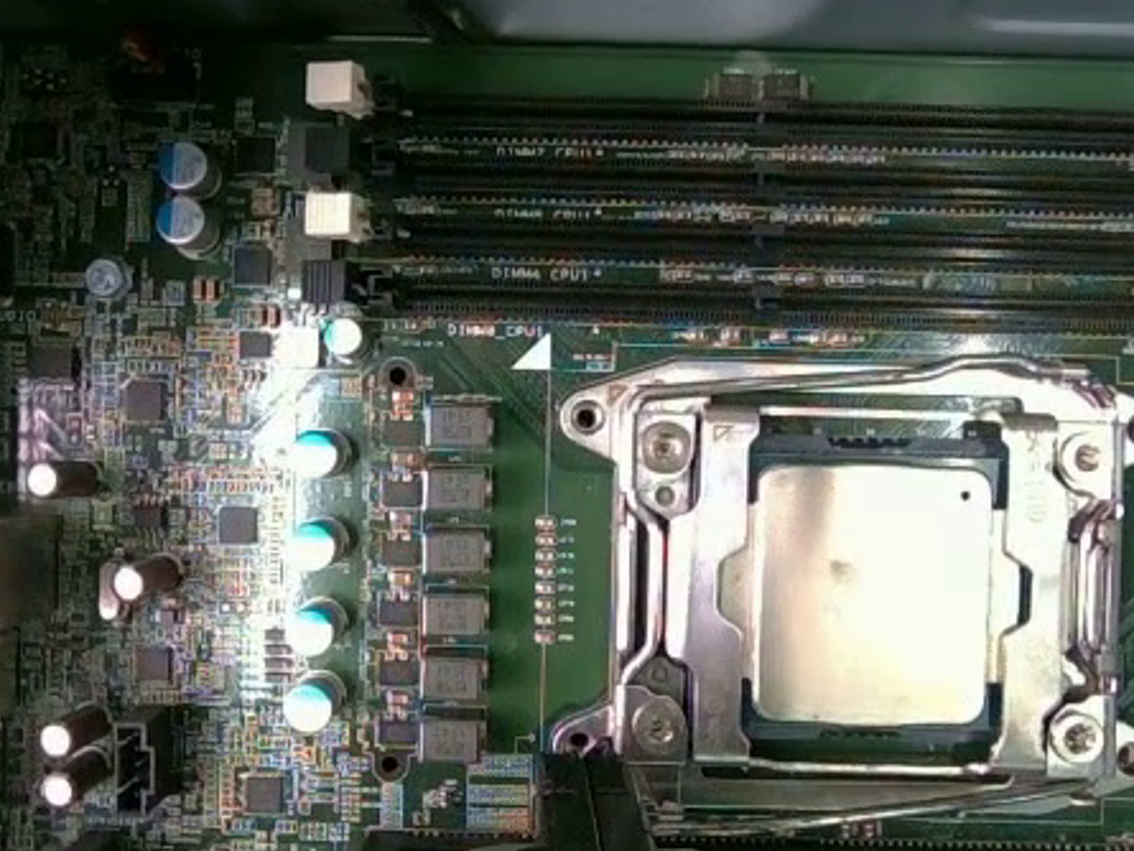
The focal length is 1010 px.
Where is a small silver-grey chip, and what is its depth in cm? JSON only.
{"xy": [452, 424], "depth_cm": 16.5}
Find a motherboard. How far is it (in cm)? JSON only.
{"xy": [837, 442], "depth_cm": 16.9}
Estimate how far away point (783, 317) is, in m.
0.170
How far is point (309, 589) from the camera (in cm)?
17.2
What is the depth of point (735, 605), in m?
0.165
